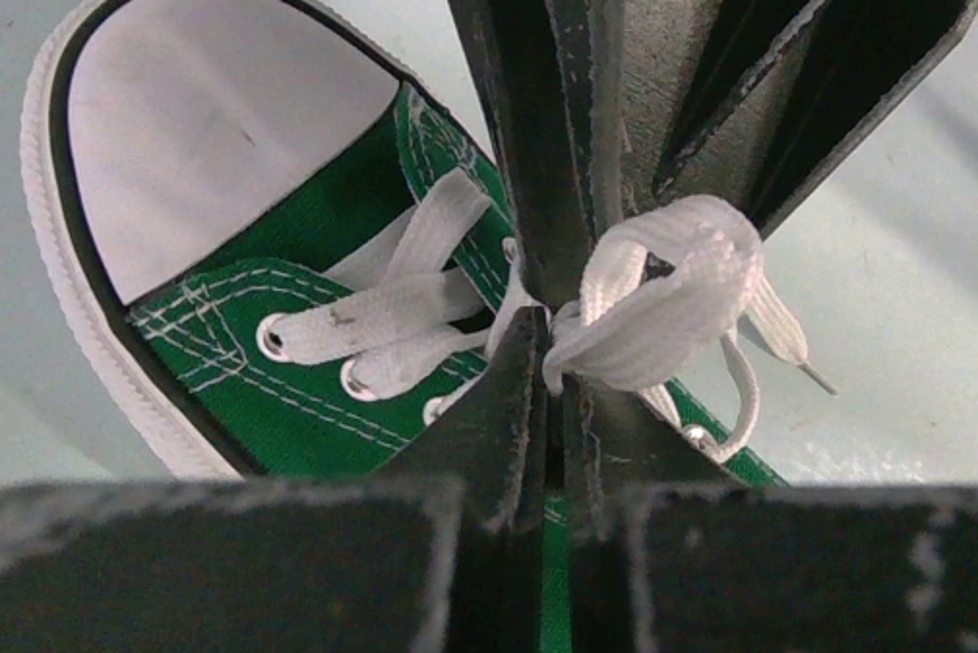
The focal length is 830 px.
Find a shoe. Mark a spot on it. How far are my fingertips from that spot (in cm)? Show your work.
Where the fingertips would meet: pixel (559, 330), depth ≈ 14.9 cm
Shoe: pixel (262, 190), depth ≈ 15.5 cm
Forward = object depth − fingertip depth = 15.5 − 14.9 = 0.6 cm
Right of the fingertips ≈ -5.6 cm
Down from the fingertips ≈ -2.5 cm
Total distance = √(forward² + right² + down²) = √(0.6² + (-5.6)² + (-2.5)²) = 6.2 cm
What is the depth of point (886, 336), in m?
0.28
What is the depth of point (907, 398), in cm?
28.0
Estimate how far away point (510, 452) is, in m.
0.09
